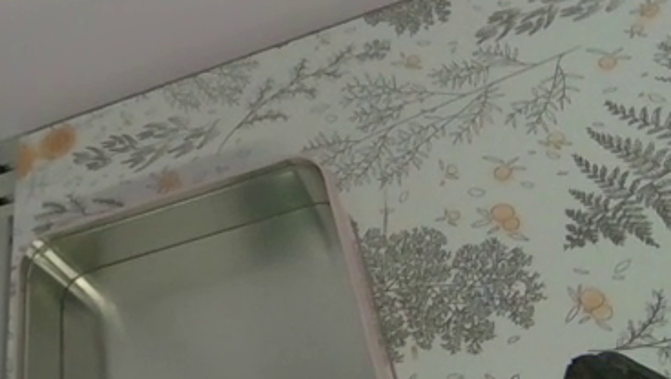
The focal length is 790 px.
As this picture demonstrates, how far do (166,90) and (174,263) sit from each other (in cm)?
13.6

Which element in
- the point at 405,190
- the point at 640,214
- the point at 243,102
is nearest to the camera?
the point at 640,214

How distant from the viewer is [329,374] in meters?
0.419

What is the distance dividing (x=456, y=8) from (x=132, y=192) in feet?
0.777

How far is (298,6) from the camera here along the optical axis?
20.57 inches

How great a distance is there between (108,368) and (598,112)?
1.005 feet

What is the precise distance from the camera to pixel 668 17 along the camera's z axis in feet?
1.551

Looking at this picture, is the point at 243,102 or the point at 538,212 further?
the point at 243,102

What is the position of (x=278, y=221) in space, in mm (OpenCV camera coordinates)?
(-35, 18, 461)

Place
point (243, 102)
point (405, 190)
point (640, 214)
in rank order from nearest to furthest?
point (640, 214), point (405, 190), point (243, 102)

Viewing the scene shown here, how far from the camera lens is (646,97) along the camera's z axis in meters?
0.451

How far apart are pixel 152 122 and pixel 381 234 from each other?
0.182m

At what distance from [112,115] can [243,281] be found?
169 millimetres

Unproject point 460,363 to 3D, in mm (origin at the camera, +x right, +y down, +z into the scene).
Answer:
(56, 82, 403)

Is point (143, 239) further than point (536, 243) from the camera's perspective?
Yes

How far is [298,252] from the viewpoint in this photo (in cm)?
45.7

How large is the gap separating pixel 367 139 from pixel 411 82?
4.6 cm

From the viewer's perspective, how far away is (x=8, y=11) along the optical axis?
470 mm

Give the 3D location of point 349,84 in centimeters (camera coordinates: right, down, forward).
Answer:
(0.7, -6.6, 50.3)

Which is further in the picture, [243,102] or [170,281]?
[243,102]

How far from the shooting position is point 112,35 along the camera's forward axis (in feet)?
1.666

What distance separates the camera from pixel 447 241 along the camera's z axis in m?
0.436

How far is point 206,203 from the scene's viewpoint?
446 mm
